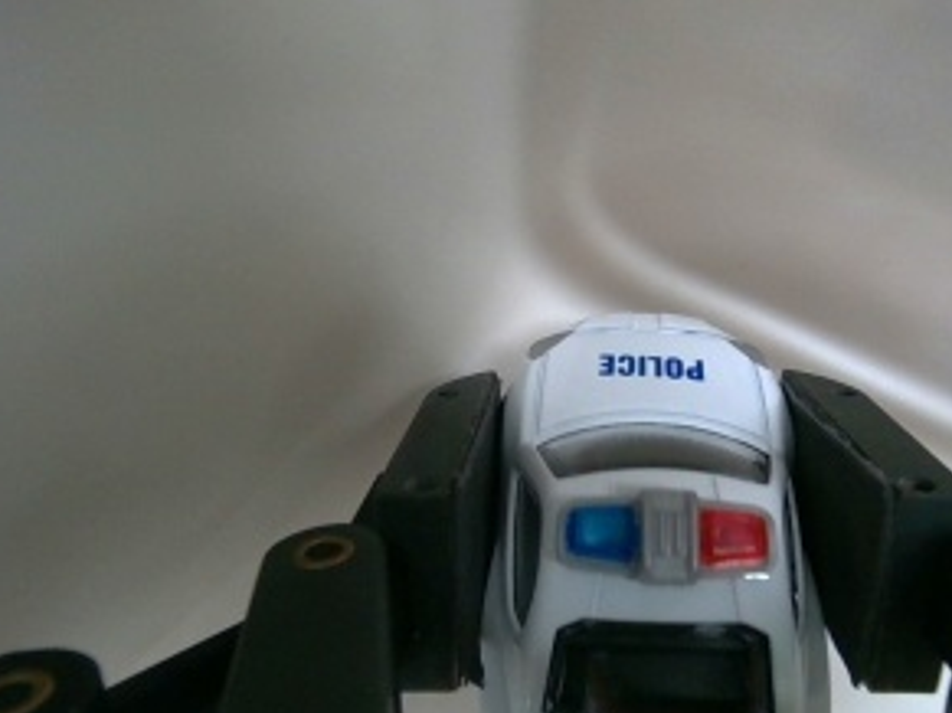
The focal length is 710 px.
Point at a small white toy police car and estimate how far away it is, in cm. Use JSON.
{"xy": [659, 678], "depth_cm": 7.4}
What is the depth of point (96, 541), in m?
0.137
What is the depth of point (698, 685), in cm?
7.4
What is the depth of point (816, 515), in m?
0.085
